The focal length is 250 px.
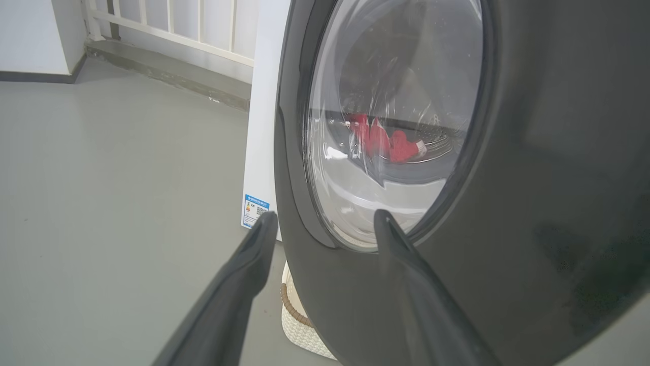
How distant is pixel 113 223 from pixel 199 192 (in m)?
0.224

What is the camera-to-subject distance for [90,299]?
466 mm

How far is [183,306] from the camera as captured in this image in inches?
19.73

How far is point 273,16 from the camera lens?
0.403 meters

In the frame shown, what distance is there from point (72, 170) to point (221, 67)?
71.9 cm

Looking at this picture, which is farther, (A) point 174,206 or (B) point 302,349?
(A) point 174,206

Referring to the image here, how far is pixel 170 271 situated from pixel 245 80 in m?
0.915

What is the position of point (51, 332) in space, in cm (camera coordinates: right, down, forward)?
(-47.5, 26.5, 40.7)

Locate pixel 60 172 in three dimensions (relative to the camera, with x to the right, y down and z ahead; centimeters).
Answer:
(-77.2, -2.8, 70.1)

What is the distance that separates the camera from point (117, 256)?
54.9 centimetres

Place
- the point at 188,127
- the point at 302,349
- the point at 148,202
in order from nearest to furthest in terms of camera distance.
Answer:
the point at 302,349 < the point at 148,202 < the point at 188,127

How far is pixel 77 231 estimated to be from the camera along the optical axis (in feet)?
1.872

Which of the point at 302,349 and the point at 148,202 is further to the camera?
the point at 148,202

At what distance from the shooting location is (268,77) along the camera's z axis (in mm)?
453

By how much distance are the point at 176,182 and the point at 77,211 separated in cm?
24.5

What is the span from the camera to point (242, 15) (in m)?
0.959

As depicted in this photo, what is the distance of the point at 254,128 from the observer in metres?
0.517

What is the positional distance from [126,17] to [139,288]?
1.265 meters

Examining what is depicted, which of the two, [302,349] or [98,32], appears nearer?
[302,349]

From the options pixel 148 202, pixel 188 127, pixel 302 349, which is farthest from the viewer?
pixel 188 127

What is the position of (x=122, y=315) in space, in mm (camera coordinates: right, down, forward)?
(-381, 256, 461)

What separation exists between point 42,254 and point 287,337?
0.557 metres

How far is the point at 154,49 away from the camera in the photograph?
1.184m
